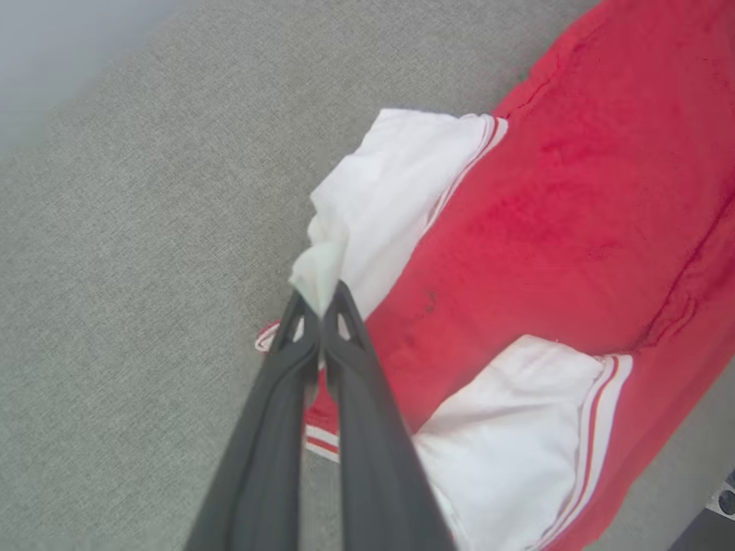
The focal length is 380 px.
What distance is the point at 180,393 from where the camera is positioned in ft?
0.702

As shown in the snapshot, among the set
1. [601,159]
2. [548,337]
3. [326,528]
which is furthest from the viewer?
[601,159]

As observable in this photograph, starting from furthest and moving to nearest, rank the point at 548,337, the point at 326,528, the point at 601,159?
the point at 601,159
the point at 548,337
the point at 326,528

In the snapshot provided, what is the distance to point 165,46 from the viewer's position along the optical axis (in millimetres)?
266

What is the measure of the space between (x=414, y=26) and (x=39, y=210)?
0.976 feet

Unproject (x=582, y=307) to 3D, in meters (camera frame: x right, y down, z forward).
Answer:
(0.130, 0.019, 0.235)

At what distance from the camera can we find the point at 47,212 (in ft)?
0.767

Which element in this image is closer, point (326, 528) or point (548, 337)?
point (326, 528)

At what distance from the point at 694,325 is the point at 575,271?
0.257ft

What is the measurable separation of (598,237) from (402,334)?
13.9 cm

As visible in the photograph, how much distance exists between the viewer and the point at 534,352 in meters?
0.219

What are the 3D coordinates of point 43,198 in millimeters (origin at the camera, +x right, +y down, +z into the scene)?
(-224, -53, 236)

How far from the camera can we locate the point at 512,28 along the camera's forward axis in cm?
27.4

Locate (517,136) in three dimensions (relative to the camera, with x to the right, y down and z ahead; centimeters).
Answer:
(10.0, -9.3, 25.2)

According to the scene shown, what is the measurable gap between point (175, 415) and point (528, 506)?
20.0 centimetres

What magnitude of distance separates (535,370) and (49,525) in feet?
0.957

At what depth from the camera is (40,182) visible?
0.240 meters

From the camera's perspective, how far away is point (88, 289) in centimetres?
22.3

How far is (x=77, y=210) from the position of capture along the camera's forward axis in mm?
234

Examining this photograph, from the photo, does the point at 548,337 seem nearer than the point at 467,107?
Yes

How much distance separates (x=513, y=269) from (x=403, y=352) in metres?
0.085

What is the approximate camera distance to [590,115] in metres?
0.260

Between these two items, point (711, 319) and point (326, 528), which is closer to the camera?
point (326, 528)
